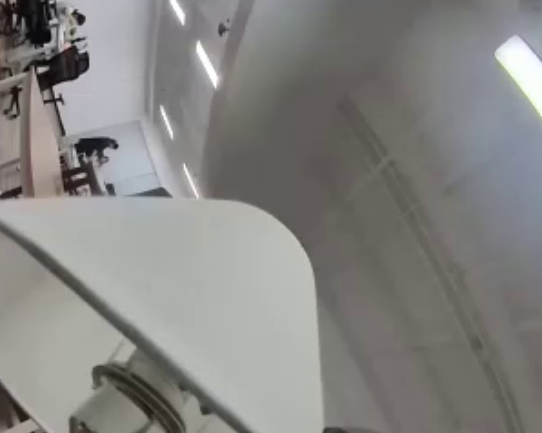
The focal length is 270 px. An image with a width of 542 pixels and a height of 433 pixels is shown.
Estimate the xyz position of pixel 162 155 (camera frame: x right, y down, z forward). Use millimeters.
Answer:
(-2924, -1730, 7606)

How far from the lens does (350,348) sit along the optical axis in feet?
13.523

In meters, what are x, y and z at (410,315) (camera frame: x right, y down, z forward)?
(1.712, 1.153, 2.936)

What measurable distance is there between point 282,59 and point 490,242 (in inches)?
89.20

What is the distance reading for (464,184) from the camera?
2029 mm

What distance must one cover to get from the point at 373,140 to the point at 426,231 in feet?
3.386

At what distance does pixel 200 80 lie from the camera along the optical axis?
19.004 ft

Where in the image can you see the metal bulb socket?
(122, 419)

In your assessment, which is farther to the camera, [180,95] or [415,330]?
[180,95]

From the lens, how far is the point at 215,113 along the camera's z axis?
2658 millimetres

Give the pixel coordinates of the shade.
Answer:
(151,292)

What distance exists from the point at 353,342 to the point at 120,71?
27.075 ft

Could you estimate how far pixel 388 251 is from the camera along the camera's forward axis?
10.163 feet

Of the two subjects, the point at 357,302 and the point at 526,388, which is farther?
the point at 357,302

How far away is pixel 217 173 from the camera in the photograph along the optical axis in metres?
3.233

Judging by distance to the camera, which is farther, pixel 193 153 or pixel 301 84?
pixel 193 153

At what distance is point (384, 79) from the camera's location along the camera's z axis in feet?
8.275

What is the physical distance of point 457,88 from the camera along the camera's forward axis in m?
1.946

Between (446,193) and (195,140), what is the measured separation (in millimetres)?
5846
